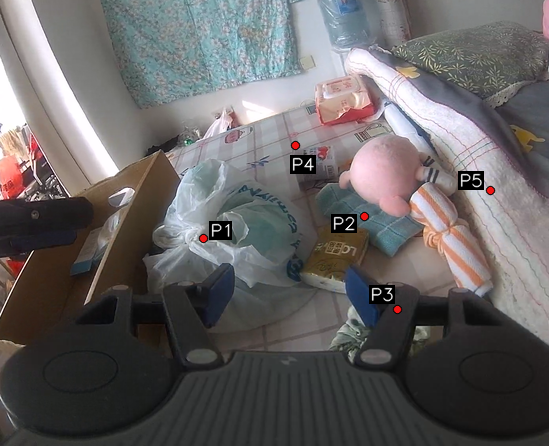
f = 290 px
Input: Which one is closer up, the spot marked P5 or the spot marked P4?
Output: The spot marked P5.
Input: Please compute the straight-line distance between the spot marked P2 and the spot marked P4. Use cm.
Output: 27.8 cm.
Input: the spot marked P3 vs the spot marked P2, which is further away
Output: The spot marked P2.
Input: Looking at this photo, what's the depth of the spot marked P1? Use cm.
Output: 30.1 cm.
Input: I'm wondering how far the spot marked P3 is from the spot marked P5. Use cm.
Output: 25.1 cm.
